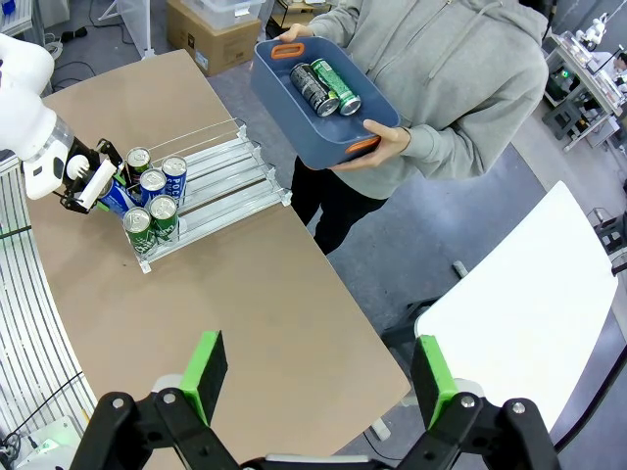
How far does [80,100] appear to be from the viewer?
0.799 metres

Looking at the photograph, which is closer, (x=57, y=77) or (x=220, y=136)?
(x=220, y=136)

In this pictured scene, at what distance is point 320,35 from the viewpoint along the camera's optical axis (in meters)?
0.690

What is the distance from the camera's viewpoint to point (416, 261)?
1982 millimetres

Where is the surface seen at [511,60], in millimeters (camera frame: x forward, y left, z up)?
(491, -353, 324)

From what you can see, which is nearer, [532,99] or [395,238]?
[532,99]

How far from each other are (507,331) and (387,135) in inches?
27.51

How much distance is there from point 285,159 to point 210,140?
116.8cm

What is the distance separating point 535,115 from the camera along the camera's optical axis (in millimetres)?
3306

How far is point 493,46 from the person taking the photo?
497mm

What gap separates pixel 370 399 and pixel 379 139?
537 mm

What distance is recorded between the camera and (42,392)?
61.1 centimetres

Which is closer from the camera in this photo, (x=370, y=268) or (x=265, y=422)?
(x=265, y=422)

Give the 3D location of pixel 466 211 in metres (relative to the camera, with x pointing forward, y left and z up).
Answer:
(2.278, -1.073, 0.228)

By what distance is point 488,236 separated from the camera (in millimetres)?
2255

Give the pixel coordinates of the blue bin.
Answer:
[294,93]

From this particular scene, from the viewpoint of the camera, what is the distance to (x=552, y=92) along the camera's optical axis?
140.54 inches

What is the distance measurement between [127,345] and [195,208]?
0.339 metres
